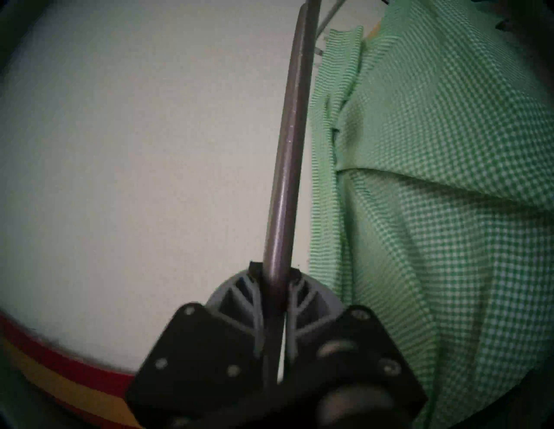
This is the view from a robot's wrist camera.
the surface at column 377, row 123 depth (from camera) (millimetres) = 259
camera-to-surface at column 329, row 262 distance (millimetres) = 299
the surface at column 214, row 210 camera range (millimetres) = 333
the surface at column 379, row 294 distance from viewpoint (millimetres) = 223
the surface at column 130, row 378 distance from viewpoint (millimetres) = 224
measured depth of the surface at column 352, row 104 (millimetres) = 320
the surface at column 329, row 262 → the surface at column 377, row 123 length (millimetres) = 199
